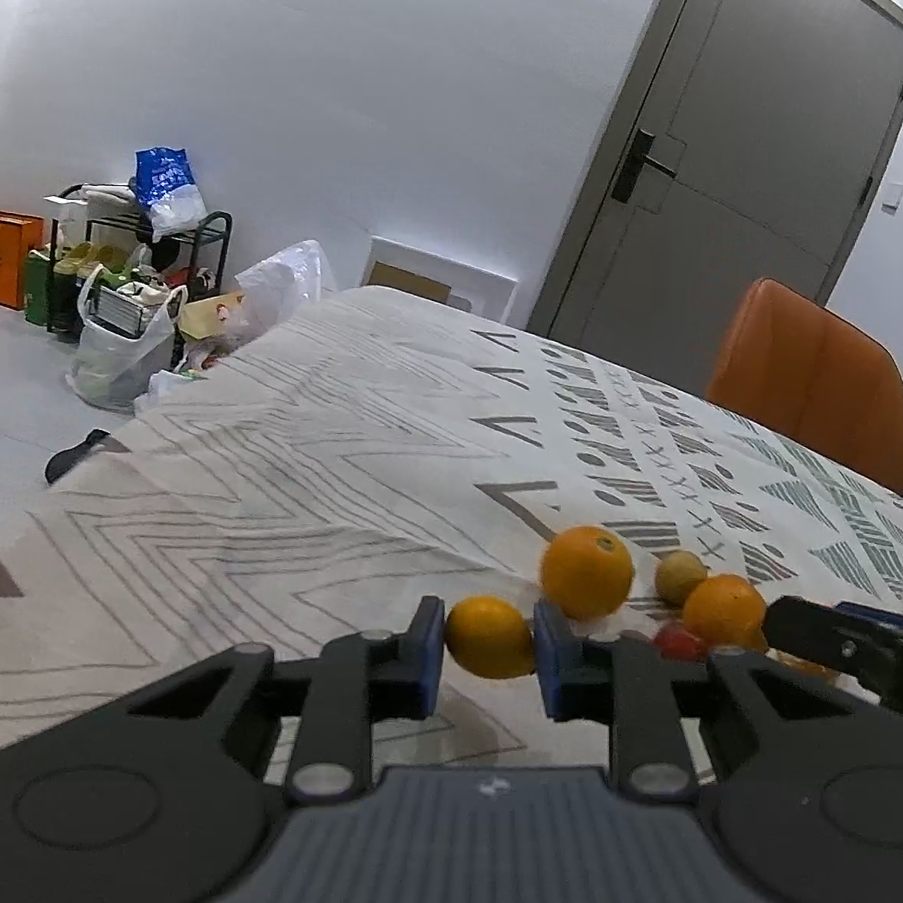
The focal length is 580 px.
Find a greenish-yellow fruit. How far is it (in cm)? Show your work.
Pixel: (681, 574)
Edge pixels: (658, 598), (696, 554)
Size in the image = √((696 − 658)² + (598 − 554)²) = 58 px
Real size ≈ 2.7 cm
Depth = focal length × real size / size in the image = 580 × 2.7 / 58 = 27.0 cm
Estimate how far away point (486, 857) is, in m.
0.047
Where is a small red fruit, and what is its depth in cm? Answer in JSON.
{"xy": [680, 644], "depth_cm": 20.8}
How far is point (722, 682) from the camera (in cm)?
8.5
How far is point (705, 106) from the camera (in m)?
1.363
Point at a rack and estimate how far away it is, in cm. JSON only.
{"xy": [211, 235], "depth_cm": 151.7}
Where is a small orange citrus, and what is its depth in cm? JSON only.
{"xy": [491, 636], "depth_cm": 13.1}
